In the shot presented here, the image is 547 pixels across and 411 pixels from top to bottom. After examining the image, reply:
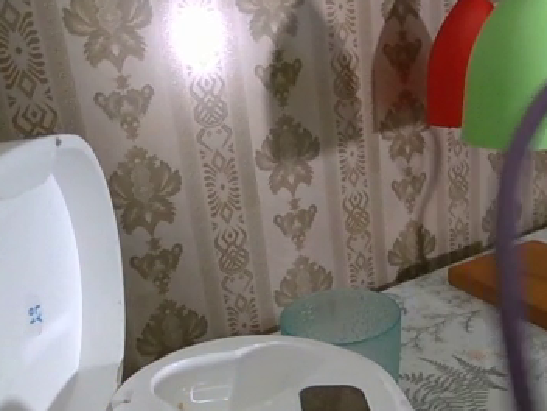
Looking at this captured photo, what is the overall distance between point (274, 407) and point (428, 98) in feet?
1.769

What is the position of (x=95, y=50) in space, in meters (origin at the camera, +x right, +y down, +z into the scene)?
(-0.135, -0.116, 0.465)

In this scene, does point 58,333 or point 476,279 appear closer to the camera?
point 58,333

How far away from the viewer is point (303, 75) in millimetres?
559

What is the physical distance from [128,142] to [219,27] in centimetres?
12.2

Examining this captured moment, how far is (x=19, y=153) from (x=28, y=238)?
0.050 feet

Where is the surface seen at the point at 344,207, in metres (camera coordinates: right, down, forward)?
(0.070, 0.003, 0.610)

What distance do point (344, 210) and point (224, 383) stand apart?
0.530 metres

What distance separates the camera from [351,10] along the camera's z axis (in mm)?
573

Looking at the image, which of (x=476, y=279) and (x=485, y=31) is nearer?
(x=485, y=31)

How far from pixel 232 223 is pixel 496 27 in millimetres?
264

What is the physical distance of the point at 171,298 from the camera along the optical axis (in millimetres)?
533

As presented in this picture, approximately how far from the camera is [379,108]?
609mm

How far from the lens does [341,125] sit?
0.590 meters

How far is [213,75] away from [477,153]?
331 millimetres

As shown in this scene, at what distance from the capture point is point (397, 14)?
599 mm

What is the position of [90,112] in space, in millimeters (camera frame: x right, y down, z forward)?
(-142, -71, 471)

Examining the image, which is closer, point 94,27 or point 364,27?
point 94,27

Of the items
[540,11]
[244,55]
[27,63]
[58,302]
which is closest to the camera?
[58,302]

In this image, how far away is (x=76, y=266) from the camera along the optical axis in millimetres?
91

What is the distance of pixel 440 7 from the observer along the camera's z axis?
62.4 cm

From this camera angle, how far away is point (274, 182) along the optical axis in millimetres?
565

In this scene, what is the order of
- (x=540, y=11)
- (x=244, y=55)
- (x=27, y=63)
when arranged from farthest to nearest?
1. (x=244, y=55)
2. (x=27, y=63)
3. (x=540, y=11)
